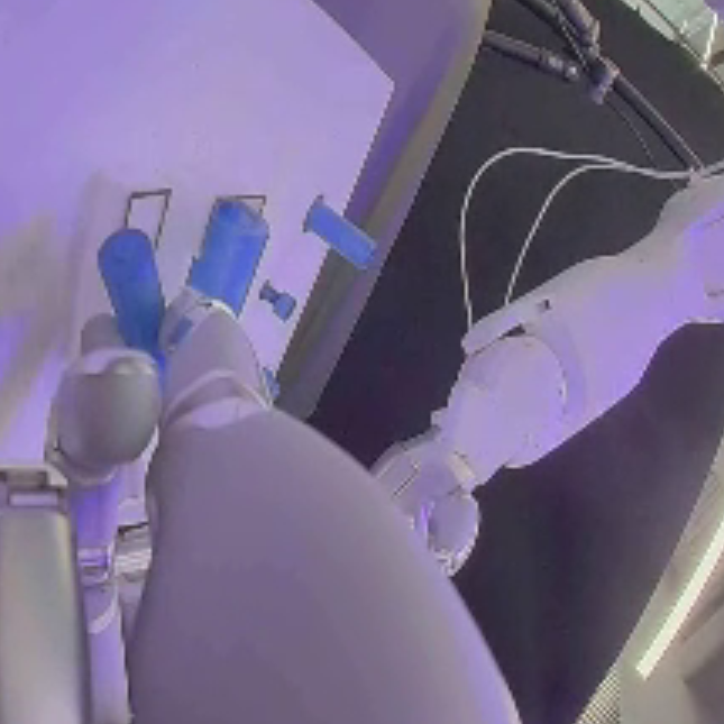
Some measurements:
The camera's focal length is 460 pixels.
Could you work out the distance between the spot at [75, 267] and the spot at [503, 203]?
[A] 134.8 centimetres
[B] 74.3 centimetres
B
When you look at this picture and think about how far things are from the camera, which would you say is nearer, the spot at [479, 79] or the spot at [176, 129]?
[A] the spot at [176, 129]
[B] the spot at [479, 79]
A
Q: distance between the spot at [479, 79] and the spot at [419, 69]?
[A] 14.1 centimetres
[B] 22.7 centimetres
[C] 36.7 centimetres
C
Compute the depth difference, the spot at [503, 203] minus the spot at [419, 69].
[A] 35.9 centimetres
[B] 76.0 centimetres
A
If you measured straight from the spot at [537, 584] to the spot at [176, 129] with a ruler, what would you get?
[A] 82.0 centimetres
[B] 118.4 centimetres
B
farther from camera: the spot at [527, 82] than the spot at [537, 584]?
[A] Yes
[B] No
B
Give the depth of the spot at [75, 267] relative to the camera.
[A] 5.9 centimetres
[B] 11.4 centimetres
B
